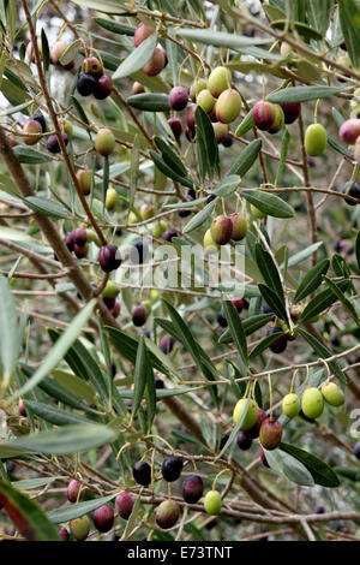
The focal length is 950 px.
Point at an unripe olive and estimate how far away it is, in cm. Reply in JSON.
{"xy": [228, 106], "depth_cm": 54.6}
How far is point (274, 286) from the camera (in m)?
0.564
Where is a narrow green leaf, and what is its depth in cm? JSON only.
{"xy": [58, 349], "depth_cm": 40.0}
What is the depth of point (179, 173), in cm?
59.7
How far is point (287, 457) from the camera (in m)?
0.578
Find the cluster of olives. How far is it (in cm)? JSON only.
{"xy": [313, 400], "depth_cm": 55.5}
